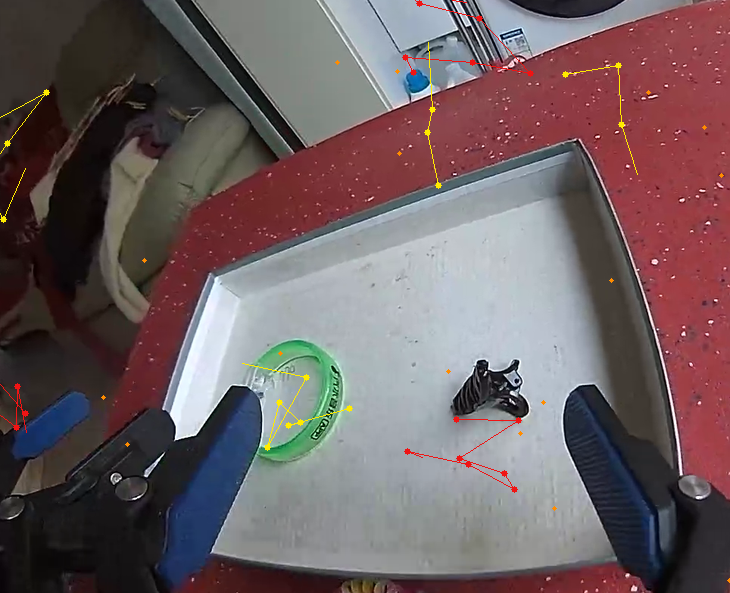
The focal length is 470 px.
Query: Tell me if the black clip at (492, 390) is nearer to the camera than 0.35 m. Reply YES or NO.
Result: YES
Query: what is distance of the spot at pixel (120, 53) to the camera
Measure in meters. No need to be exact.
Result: 1.26 m
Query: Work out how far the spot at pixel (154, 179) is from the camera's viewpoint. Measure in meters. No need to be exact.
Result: 1.01 m
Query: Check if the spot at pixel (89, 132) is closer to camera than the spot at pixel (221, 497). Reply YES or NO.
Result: NO
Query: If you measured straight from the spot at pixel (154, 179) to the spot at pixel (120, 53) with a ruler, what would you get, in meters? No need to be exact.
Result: 0.68 m
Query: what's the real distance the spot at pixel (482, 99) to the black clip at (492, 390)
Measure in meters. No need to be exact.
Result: 0.27 m
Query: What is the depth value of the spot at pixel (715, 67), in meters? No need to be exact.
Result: 0.24 m
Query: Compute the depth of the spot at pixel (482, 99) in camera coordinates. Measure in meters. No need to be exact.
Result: 0.37 m
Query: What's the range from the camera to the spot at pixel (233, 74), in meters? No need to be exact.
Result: 1.03 m
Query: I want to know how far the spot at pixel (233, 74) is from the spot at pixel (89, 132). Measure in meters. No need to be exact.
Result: 0.45 m
